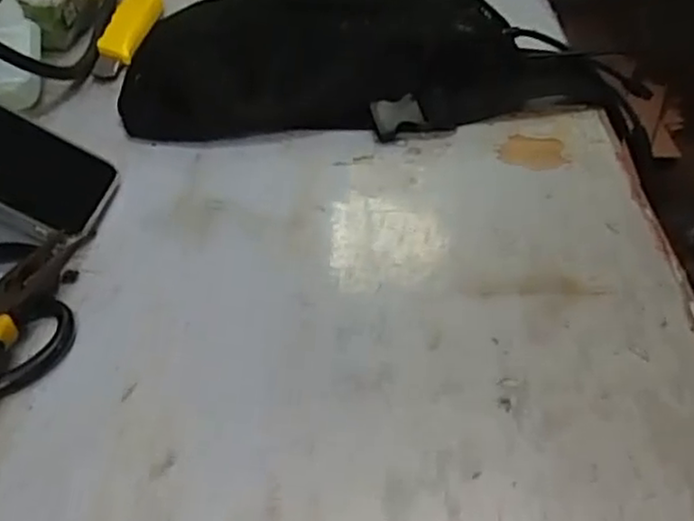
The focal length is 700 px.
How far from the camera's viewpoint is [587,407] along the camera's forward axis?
0.317m

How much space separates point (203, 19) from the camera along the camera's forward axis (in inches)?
18.38

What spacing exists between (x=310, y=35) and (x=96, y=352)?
25.2 cm

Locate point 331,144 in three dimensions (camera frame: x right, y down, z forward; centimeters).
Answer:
(-1.1, -7.9, 47.0)

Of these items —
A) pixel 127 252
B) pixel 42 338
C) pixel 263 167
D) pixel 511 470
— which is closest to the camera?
pixel 511 470

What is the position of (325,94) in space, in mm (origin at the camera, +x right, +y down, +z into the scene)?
(-15, -113, 469)

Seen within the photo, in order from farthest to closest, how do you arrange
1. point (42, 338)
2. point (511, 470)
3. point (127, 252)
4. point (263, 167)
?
point (263, 167), point (127, 252), point (42, 338), point (511, 470)

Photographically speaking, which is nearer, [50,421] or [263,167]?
[50,421]

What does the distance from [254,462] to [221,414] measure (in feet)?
0.095

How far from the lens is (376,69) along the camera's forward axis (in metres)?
0.469

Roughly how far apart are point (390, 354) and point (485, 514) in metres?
0.085

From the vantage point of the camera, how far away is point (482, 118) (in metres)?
0.484

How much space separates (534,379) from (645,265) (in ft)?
0.333

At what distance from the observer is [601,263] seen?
382 millimetres

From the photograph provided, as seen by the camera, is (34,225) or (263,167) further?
(263,167)

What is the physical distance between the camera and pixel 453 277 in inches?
14.77

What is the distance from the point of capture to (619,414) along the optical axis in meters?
0.314

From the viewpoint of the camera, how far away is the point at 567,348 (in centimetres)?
34.0

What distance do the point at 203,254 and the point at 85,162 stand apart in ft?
0.352

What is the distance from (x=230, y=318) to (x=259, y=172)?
0.124 m

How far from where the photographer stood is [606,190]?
424mm

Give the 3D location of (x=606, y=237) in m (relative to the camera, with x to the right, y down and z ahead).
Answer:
(0.143, -0.013, 0.396)

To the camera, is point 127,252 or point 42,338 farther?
point 127,252
